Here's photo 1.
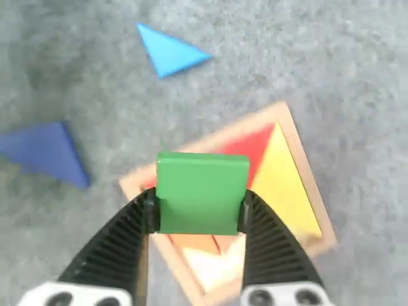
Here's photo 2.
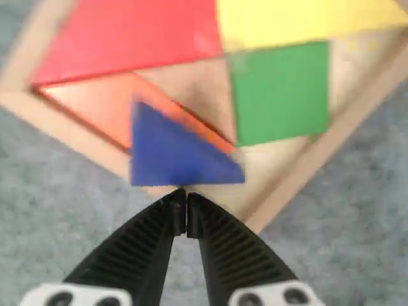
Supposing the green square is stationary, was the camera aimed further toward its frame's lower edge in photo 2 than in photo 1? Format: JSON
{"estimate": "yes"}
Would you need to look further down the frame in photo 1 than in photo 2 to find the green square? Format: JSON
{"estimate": "yes"}
